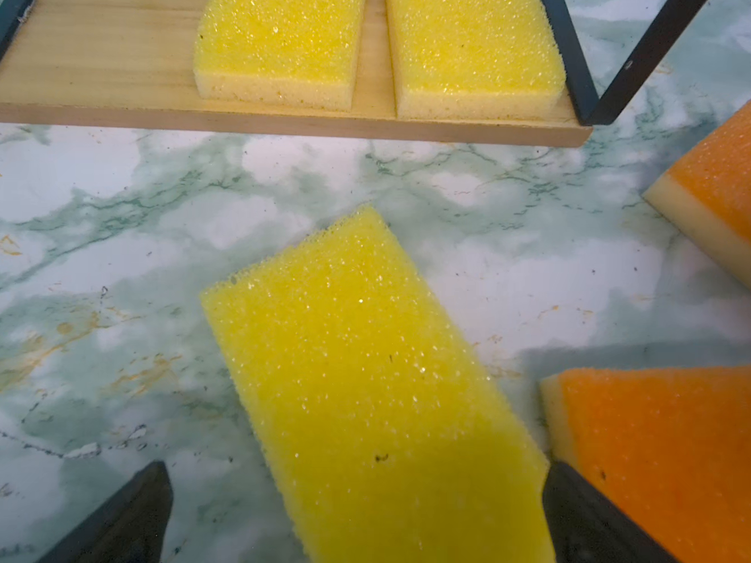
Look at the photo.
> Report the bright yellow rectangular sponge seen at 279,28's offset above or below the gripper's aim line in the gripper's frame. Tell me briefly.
Move 98 mm up.
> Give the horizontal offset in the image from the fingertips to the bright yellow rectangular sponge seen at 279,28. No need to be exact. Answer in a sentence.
For the fingers to line up with the bright yellow rectangular sponge seen at 279,28, the hand should shift 31 mm to the left.
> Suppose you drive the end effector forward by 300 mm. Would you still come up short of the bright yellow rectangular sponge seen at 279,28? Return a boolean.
False
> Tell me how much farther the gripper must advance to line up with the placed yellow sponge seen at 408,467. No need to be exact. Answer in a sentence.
The along-axis distance from the fingertips to the placed yellow sponge seen at 408,467 works out to 9 mm.
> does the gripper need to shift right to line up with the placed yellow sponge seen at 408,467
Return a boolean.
True
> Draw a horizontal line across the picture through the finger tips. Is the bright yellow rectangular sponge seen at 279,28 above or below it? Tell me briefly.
The bright yellow rectangular sponge seen at 279,28 appears above the finger tips in the picture.
